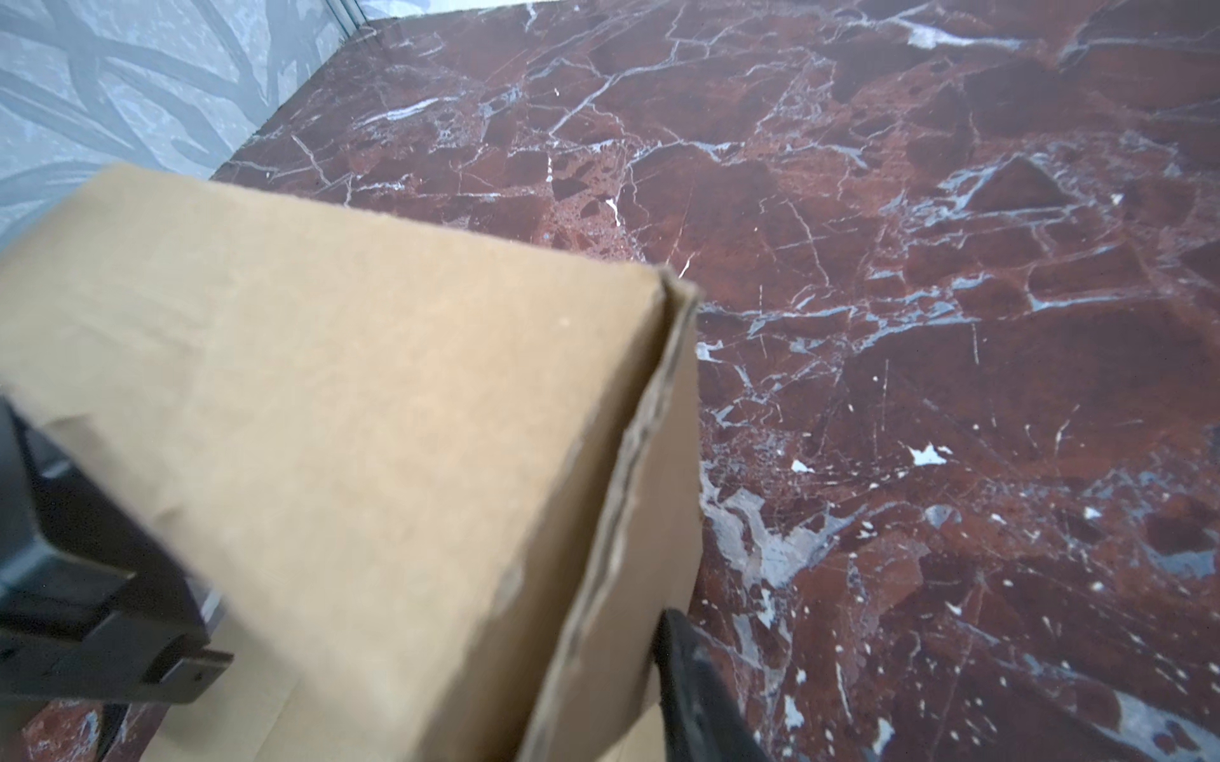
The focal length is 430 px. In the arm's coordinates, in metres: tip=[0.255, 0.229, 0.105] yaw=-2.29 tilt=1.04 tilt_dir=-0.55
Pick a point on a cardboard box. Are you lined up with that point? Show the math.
Cardboard box: at (383, 411)
Going straight down, the gripper lands at: (659, 647)
Error right in the picture ≈ -0.014 m
Error up in the picture ≈ 0.021 m
Picture right, in the arm's axes = (cos(yaw), sin(yaw)) = (cos(-2.29), sin(-2.29)) = (-0.659, -0.752)
Picture up, in the arm's axes = (-sin(yaw), cos(yaw)) = (0.752, -0.659)
Move = error right × picture right + error up × picture up = -0.014 × (-0.659, -0.752) + 0.021 × (0.752, -0.659) = (0.025, -0.003) m
Target = tip + move = (0.255, 0.229) + (0.025, -0.003) = (0.280, 0.226) m
Distance to move = √(0.025² + (-0.003)²) = 0.025 m
Lined up (within 0.02 m)? 0.025 ≥ 0.02, so no
